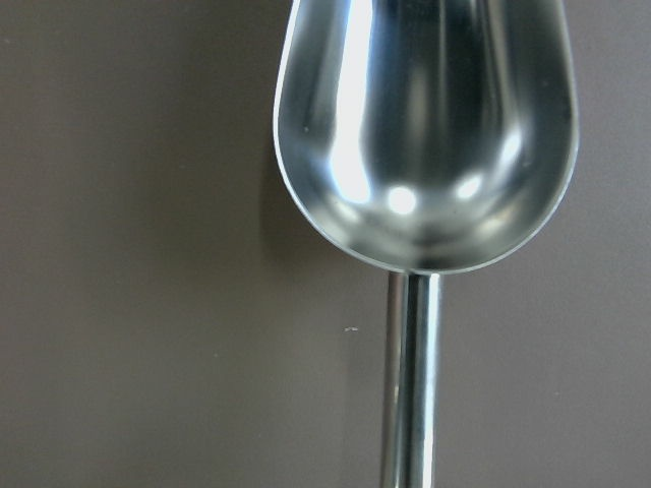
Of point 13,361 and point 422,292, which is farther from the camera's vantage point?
point 13,361

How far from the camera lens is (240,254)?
7.55 inches

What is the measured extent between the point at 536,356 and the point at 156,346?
0.162 metres

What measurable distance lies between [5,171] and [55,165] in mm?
20

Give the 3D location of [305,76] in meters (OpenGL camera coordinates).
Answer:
(-0.006, 0.051, -0.144)

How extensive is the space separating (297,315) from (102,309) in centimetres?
8.1

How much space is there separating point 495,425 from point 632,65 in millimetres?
158

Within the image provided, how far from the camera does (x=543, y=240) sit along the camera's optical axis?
193mm

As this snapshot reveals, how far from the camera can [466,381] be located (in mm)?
203

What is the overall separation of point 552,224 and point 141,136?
0.168 m

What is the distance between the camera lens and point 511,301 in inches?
7.77

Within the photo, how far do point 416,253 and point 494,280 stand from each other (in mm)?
70

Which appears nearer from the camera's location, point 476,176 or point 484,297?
point 476,176

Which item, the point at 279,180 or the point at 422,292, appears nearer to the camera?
the point at 422,292

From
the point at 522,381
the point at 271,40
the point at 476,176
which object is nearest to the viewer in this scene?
the point at 476,176

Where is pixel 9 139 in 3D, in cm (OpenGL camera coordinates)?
(-12.3, 4.0, -18.2)

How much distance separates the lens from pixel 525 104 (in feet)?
0.479

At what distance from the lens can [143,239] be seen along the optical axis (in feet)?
0.623

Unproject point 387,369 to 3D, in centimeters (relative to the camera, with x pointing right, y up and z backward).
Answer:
(2.3, -4.9, -18.3)

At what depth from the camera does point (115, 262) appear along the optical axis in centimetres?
19.1

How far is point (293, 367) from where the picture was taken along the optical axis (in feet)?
0.657

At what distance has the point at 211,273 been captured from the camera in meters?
0.193

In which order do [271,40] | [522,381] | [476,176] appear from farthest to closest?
[522,381]
[271,40]
[476,176]
